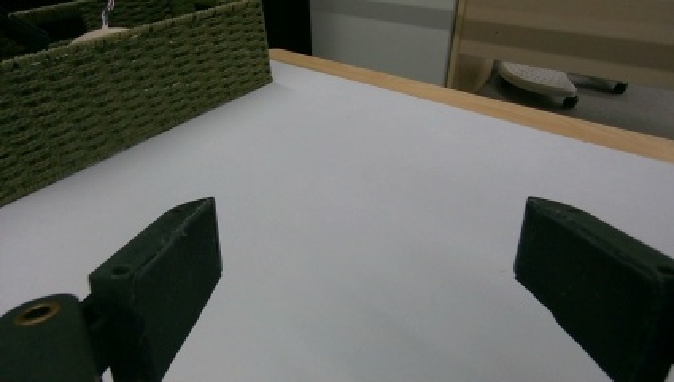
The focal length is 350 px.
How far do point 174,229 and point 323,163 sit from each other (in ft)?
0.95

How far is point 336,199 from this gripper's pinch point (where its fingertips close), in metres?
0.20

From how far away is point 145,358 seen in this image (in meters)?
0.06

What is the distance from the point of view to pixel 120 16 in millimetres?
558

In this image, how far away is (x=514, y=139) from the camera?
0.38m

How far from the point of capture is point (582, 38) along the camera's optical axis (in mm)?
1140

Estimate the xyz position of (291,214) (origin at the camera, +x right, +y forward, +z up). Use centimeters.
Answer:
(-3.8, 30.3, -1.9)

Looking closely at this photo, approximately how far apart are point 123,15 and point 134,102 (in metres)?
0.28

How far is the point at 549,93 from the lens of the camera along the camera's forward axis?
5.316ft

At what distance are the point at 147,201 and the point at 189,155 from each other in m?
0.08

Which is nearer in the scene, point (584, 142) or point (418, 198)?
point (418, 198)

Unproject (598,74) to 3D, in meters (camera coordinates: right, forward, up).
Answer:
(0.893, 1.162, 0.400)

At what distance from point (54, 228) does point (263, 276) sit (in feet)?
0.67

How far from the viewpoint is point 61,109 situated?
0.34 m

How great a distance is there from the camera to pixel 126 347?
0.06 meters

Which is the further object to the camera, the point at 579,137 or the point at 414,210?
the point at 579,137

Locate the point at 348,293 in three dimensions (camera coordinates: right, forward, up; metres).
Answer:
(0.009, 0.239, -0.070)

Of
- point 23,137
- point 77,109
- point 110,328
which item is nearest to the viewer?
point 110,328

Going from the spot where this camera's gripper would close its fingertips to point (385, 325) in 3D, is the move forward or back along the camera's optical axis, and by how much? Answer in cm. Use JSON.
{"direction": "forward", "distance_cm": 10.6}

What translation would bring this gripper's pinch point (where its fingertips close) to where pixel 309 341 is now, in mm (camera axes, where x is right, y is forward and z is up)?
(-25, 101, -84)

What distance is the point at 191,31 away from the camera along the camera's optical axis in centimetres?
41.1

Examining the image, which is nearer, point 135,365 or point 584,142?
point 135,365

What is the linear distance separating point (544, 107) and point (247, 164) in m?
1.72

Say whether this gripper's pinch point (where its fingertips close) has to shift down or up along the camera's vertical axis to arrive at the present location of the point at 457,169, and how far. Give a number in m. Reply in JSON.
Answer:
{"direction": "up", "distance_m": 0.030}

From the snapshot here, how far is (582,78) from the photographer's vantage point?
1829mm

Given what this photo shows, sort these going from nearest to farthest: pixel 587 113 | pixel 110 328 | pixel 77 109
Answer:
pixel 110 328
pixel 77 109
pixel 587 113

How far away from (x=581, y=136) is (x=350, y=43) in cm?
139.8
